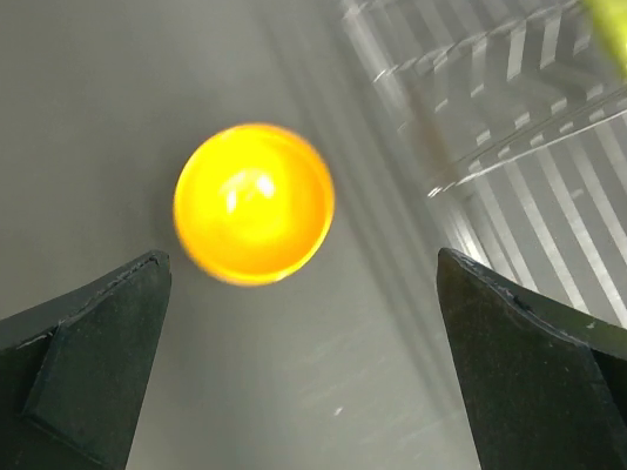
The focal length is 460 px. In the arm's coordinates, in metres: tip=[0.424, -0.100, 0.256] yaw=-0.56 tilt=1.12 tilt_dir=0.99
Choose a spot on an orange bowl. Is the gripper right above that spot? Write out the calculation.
Orange bowl: pixel (254, 192)
Spot straight below the gripper: (292, 295)
Gap right in the picture ≈ -0.031 m
Gap up in the picture ≈ 0.078 m
Picture right, in the arm's axes = (cos(yaw), sin(yaw)) = (cos(-0.56), sin(-0.56)) = (0.847, -0.531)
Picture up, in the arm's axes = (-sin(yaw), cos(yaw)) = (0.531, 0.847)
Move = gap right * picture right + gap up * picture up = -0.031 * (0.847, -0.531) + 0.078 * (0.531, 0.847) = (0.015, 0.083) m
Goal = tip + move = (0.424, -0.100) + (0.015, 0.083) = (0.439, -0.017) m
Length of the move = sqrt(0.015^2 + 0.083^2) = 0.084 m
Lined up (within 0.02 m)? 0.084 >= 0.02, so no
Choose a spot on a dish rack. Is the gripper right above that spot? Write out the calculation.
Dish rack: pixel (536, 159)
Spot straight below the gripper: (292, 295)
Gap right in the picture ≈ 0.211 m
Gap up in the picture ≈ 0.117 m
Picture right, in the arm's axes = (cos(yaw), sin(yaw)) = (cos(-0.56), sin(-0.56)) = (0.847, -0.531)
Picture up, in the arm's axes = (-sin(yaw), cos(yaw)) = (0.531, 0.847)
Move = gap right * picture right + gap up * picture up = 0.211 * (0.847, -0.531) + 0.117 * (0.531, 0.847) = (0.241, -0.013) m
Goal = tip + move = (0.424, -0.100) + (0.241, -0.013) = (0.665, -0.113) m
Length of the move = sqrt(0.241^2 + (-0.013)^2) = 0.241 m
Lined up (within 0.02 m)? 0.241 >= 0.02, so no
